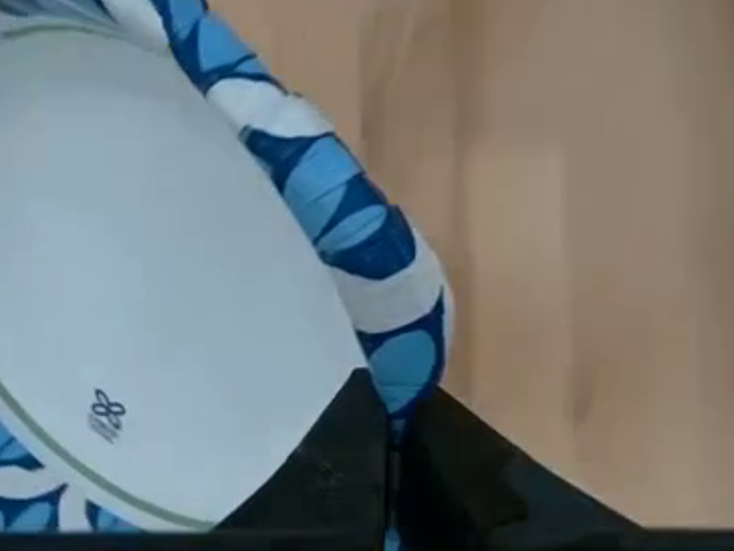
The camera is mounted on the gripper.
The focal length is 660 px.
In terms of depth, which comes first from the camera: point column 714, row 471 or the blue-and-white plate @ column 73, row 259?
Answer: blue-and-white plate @ column 73, row 259
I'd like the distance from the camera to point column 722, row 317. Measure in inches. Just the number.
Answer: 10.5
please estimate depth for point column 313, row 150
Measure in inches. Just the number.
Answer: 3.1
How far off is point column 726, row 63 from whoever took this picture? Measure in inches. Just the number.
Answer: 10.6
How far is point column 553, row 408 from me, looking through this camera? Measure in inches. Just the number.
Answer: 11.1
